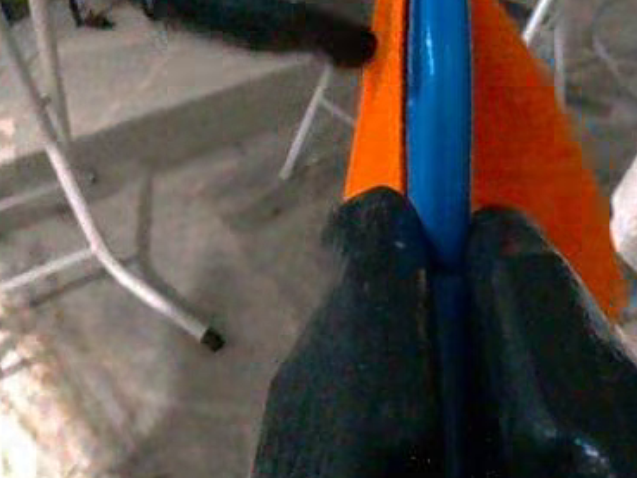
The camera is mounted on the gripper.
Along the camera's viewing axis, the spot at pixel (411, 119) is 10 cm out.
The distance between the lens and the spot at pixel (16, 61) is 104 cm.
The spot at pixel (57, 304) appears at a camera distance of 121 cm.
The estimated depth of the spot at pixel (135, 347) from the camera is 113 cm.
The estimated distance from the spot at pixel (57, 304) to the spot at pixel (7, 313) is 8 cm.
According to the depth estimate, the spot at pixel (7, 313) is 121 cm from the camera.
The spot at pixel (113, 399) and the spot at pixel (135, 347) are 9 cm apart.
